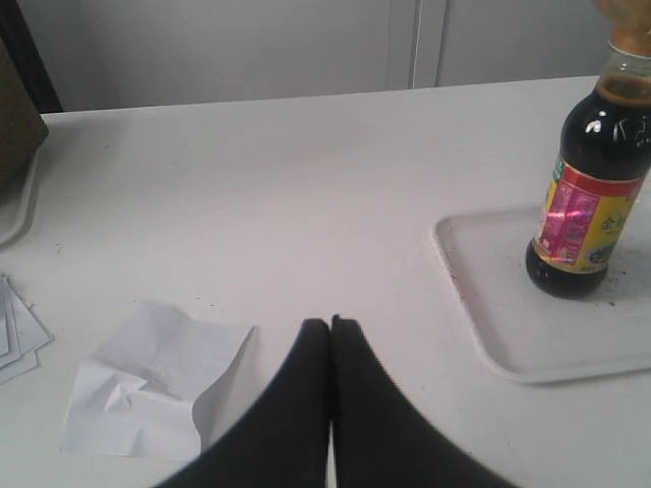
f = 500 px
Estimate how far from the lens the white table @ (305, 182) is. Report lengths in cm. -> Approximately 58.9 cm.
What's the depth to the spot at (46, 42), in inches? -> Approximately 41.2 in.
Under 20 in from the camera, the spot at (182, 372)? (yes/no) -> Yes.
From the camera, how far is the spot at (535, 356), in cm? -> Approximately 40.6 cm.
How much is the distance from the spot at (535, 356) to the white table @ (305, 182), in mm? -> Approximately 307 mm.
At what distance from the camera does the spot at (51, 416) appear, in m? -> Approximately 0.384 m.
